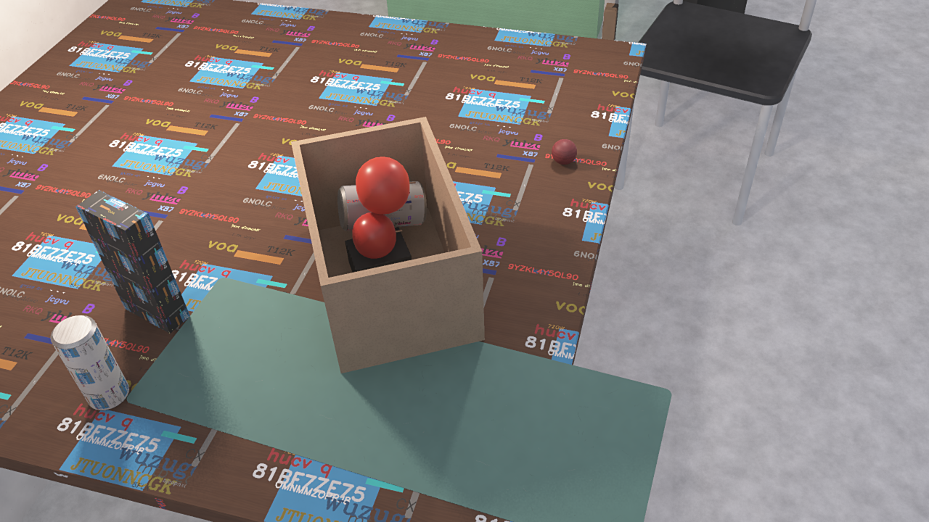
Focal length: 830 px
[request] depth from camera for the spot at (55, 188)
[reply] The distance between the camera and the spot at (55, 188) comes out to 141.4 cm.
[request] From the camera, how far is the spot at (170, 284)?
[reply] The distance between the lens and the spot at (170, 284) is 113.2 cm.
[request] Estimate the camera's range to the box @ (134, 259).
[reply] Relative to the camera, the box @ (134, 259) sits at a depth of 107.1 cm.
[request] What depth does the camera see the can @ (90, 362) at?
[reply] The scene depth at the can @ (90, 362) is 101.2 cm.
